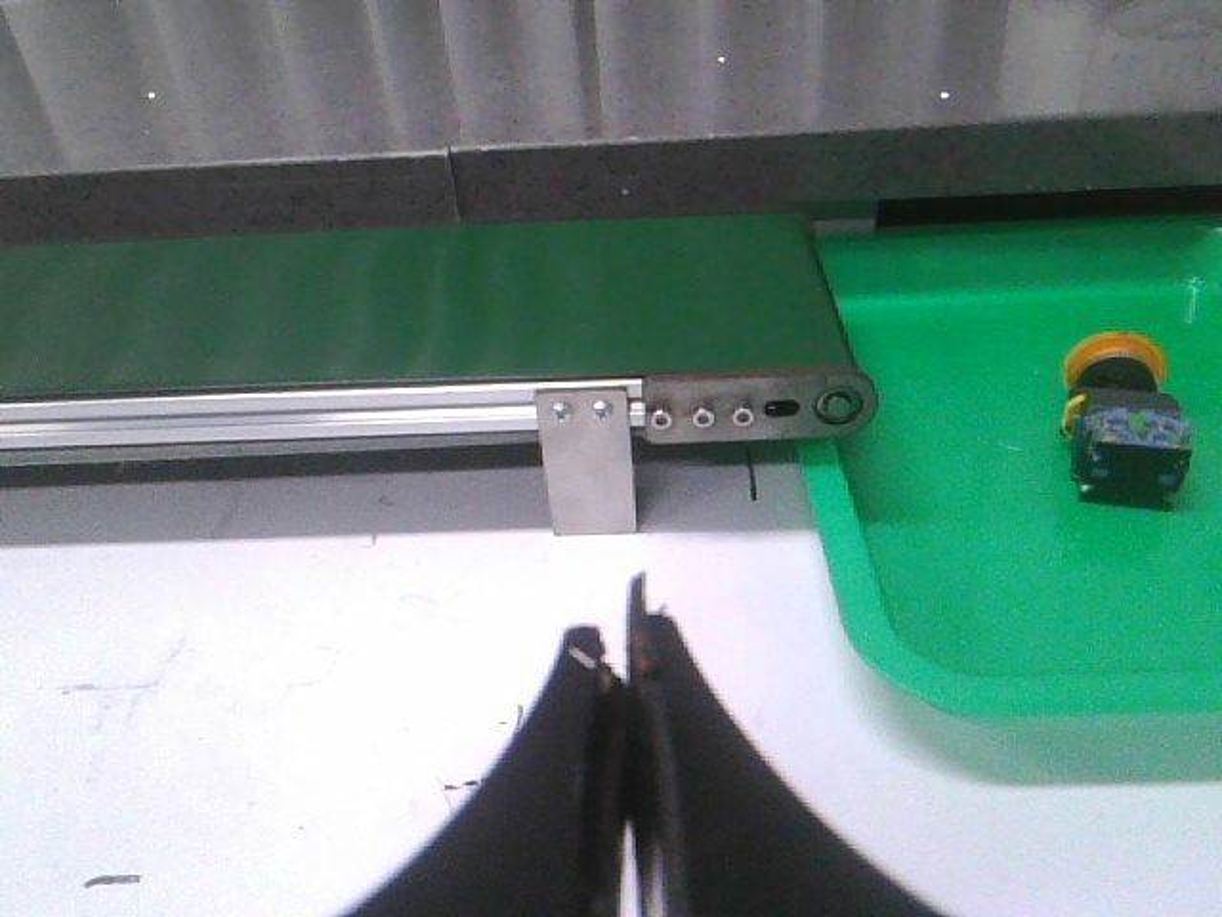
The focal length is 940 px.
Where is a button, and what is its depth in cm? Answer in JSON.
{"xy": [1119, 417], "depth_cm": 36.3}
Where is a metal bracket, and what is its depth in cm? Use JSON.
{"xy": [587, 461], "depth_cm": 35.1}
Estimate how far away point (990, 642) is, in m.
0.31
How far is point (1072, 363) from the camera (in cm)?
41.1
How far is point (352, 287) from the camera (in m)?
0.41
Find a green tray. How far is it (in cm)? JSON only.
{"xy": [953, 610], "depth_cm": 32.5}
